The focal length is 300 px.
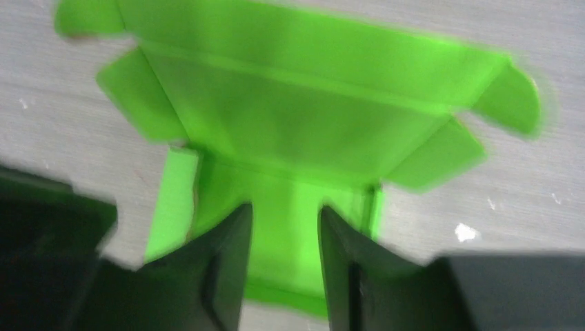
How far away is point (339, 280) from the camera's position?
0.284ft

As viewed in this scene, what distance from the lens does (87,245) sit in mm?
92

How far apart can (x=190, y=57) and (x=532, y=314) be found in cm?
10.9

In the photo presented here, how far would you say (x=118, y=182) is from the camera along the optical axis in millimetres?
202

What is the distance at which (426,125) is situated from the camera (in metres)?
0.11

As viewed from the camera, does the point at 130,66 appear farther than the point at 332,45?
Yes

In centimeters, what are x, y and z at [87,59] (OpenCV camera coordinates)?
(-14.0, -7.6, 20.5)

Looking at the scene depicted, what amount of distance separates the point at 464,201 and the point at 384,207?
54 mm

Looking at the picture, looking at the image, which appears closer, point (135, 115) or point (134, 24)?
point (134, 24)

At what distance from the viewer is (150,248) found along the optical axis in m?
0.17

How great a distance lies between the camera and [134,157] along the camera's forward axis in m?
0.20

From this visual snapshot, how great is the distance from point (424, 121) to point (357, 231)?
0.157ft

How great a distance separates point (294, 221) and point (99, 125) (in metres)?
0.15

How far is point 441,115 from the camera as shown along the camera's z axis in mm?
103

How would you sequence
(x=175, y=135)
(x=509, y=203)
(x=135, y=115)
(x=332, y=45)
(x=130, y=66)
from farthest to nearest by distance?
(x=509, y=203) → (x=175, y=135) → (x=135, y=115) → (x=130, y=66) → (x=332, y=45)

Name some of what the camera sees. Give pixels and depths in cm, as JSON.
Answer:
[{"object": "box", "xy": [303, 138], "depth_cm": 14.5}]

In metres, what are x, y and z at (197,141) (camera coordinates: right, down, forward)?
(-0.055, -0.017, 0.180)

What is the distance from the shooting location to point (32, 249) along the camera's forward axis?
73mm
